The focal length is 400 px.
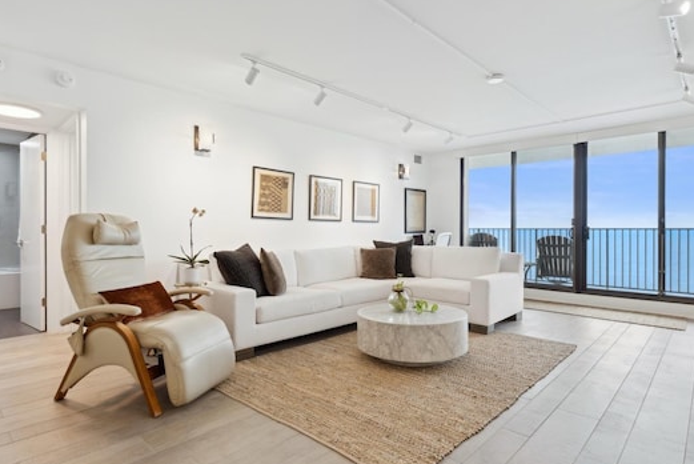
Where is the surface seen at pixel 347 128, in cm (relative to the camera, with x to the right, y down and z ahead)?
(1, -144, 567)

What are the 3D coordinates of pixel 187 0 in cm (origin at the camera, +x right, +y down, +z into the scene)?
(-98, -142, 252)

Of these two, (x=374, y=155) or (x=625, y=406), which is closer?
(x=625, y=406)

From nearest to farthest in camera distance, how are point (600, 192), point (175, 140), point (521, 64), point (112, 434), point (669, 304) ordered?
1. point (112, 434)
2. point (521, 64)
3. point (175, 140)
4. point (669, 304)
5. point (600, 192)

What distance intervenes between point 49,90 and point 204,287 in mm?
2085

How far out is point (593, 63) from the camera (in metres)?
3.33

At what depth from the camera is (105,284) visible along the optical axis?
2.81 meters

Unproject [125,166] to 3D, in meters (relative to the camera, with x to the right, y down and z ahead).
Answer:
(-2.05, -0.61, 3.81)

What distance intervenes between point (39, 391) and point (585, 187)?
6549 millimetres

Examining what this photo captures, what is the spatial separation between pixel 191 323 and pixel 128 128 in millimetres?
2273

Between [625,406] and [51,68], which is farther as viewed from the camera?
[51,68]

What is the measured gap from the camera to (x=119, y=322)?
245 centimetres

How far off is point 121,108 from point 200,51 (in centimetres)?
113

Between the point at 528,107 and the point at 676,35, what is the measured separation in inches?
75.1

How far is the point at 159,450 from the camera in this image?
196 centimetres

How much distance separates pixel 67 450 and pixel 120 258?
4.62 ft

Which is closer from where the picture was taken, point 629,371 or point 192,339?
point 192,339

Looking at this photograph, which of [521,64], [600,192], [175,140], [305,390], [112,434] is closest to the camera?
[112,434]

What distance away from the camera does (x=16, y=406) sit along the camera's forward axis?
247cm

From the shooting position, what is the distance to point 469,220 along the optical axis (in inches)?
283

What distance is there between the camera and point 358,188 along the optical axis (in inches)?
239

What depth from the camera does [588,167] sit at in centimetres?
582

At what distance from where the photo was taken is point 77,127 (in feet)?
12.0
